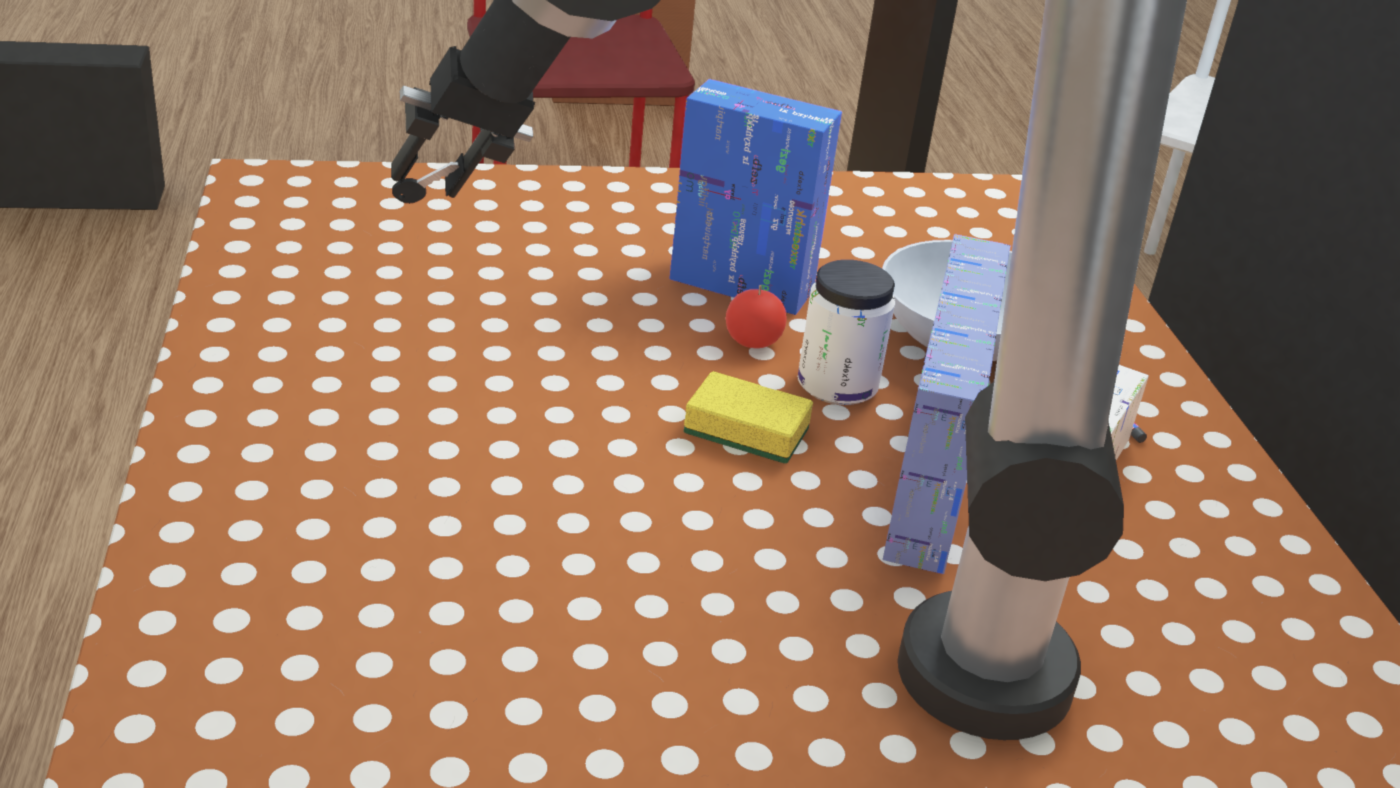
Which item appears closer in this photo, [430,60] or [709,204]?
[709,204]

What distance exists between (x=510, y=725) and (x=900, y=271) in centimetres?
72.8

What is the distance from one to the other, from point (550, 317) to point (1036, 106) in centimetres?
73.7

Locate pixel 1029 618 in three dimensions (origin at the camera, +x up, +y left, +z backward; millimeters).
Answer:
(-159, -234, -1055)

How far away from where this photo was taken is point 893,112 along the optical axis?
9.862 ft

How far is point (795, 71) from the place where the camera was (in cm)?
447.5

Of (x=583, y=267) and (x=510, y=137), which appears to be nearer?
(x=510, y=137)

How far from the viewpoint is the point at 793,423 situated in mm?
1347

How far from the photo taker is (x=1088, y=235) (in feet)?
2.92

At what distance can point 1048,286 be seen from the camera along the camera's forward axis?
91.6 cm

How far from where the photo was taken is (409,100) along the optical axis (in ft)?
2.96

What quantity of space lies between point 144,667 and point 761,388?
0.59 metres

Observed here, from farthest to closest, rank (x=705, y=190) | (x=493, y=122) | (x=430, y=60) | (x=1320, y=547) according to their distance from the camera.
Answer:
(x=430, y=60) > (x=705, y=190) > (x=1320, y=547) > (x=493, y=122)

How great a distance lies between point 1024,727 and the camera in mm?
1078

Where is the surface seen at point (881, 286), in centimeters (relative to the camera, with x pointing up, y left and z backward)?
(10.0, -16.9, -138.9)

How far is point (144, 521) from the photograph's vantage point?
120.0 cm

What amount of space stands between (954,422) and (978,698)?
0.707 feet
